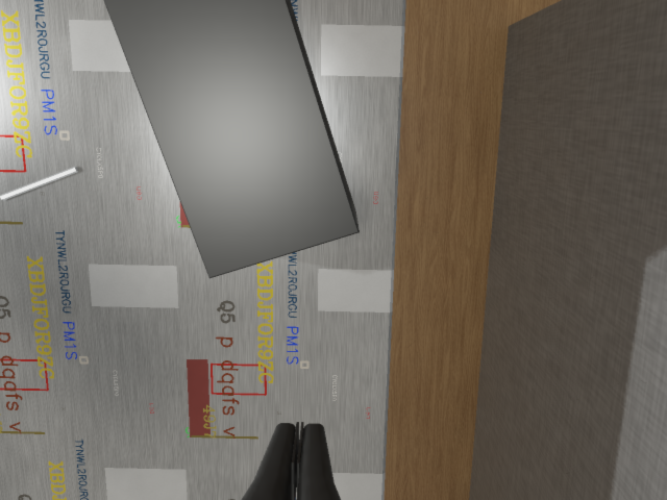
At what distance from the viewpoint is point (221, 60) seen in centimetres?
29.0

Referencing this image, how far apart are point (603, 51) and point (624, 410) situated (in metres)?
0.424

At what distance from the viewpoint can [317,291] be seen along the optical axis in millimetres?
391

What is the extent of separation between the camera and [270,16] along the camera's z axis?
285mm

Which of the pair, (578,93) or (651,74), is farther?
(578,93)

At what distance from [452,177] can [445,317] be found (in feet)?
0.983

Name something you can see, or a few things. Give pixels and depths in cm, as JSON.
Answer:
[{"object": "box", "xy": [238, 125], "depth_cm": 29.7}]

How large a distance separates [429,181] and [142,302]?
0.886 m

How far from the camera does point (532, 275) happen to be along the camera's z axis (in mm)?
964

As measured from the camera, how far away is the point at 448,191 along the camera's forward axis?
120.4cm

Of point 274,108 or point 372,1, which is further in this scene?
point 372,1

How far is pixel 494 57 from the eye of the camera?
3.748 ft

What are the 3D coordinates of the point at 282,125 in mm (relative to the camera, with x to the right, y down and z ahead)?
(-25, -63, 297)

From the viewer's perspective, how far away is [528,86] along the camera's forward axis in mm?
999

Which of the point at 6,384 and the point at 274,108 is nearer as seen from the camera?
the point at 274,108

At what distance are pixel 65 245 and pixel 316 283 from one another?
0.166 metres

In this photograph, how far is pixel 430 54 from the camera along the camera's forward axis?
3.748 feet

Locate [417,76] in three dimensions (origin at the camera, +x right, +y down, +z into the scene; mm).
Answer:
(164, -339, 1152)
